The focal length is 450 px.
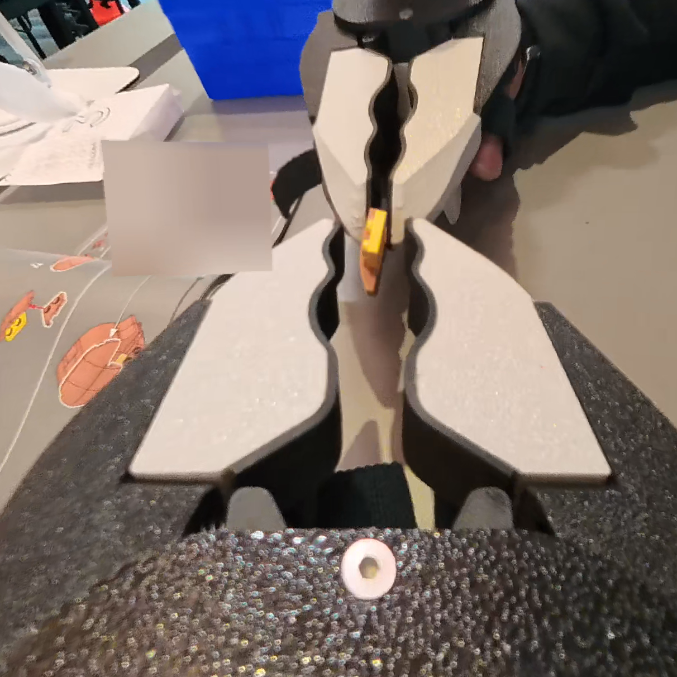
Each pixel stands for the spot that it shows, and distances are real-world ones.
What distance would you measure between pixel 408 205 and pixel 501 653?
0.120 m

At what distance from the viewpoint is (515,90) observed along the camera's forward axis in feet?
0.799

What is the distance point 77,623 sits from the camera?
0.053 m

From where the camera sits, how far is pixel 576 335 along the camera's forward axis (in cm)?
8.3

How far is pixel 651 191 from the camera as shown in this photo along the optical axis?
9.54 inches

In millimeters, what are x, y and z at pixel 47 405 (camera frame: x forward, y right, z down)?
(202, -117, 23)

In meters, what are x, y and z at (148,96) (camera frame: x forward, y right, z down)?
(0.356, -0.155, -0.202)

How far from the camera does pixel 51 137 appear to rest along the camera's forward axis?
359 millimetres

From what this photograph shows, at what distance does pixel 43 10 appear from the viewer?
1873mm

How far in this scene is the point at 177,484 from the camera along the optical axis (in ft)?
0.222

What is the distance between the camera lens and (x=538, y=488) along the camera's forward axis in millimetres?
64

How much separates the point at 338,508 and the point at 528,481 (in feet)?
0.409

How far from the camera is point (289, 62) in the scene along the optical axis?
36.1 cm

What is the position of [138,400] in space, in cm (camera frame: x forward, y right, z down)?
(7.8, -3.1, 0.9)
